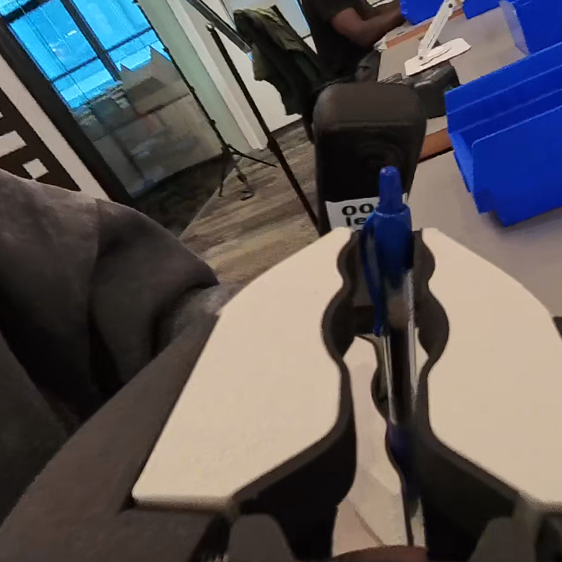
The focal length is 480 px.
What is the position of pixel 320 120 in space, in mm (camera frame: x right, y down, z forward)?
(17, -62, 187)

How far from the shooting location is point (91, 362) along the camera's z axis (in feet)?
1.609

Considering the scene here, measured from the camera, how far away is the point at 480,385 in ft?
0.243

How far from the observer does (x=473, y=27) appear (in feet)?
4.231

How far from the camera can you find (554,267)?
368 millimetres

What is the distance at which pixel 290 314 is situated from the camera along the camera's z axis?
9.6 centimetres

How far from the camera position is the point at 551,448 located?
6.3 centimetres

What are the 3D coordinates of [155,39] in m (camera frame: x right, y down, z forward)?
(-1.105, -2.257, 4.820)

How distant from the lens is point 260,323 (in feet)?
0.312

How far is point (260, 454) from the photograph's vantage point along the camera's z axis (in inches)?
2.80

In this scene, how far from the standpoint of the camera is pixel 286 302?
9.9 centimetres

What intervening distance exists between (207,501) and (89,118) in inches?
215.52

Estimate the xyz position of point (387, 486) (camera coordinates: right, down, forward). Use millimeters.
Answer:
(36, 68, 158)
